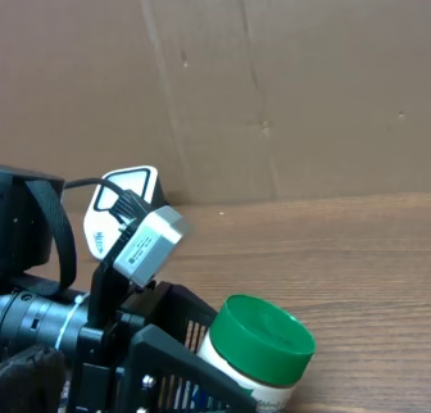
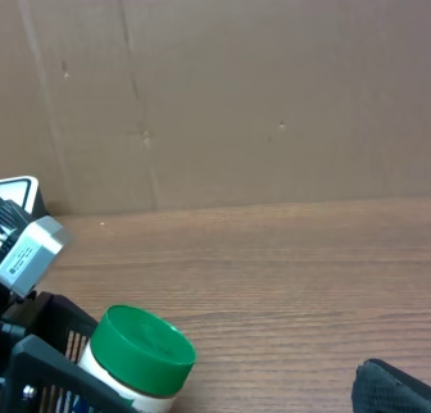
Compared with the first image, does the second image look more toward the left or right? right
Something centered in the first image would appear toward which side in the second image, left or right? left
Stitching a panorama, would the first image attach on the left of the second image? yes
